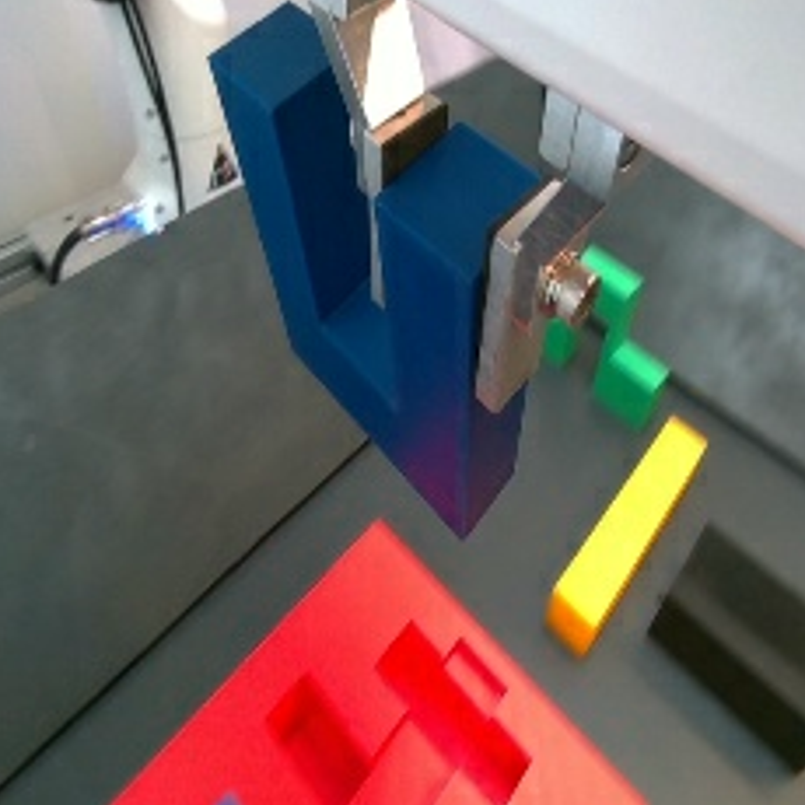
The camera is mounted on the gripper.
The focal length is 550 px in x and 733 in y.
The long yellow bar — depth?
Its depth is about 41.5cm.
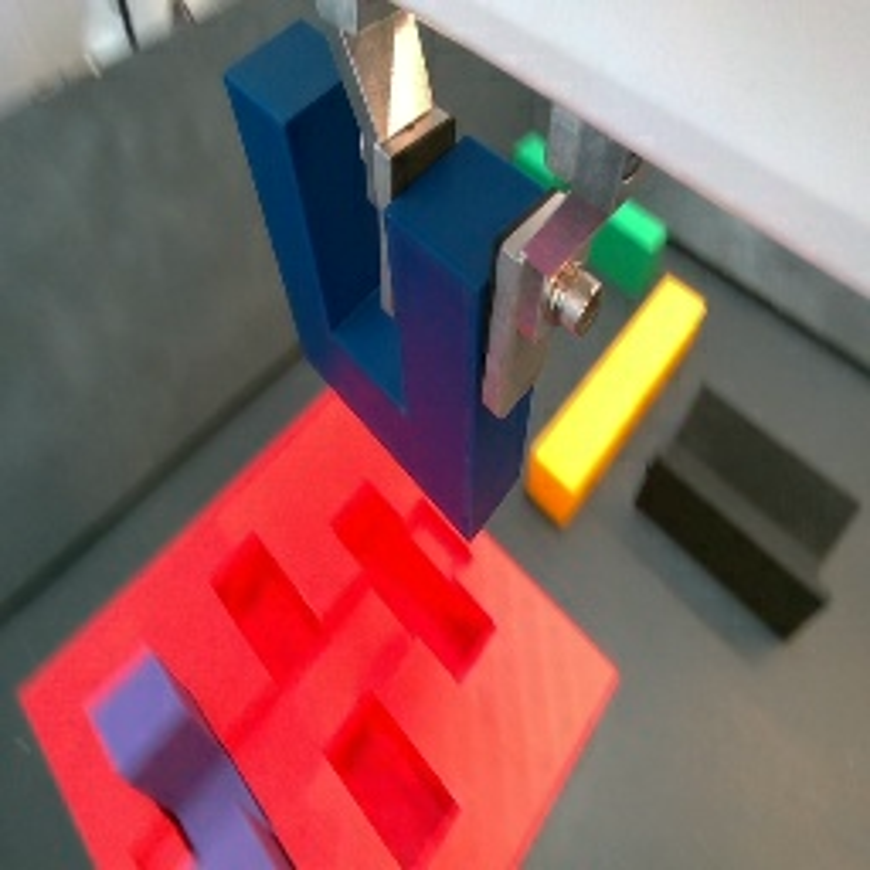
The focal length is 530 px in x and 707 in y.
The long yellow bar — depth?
Its depth is about 38.6cm.
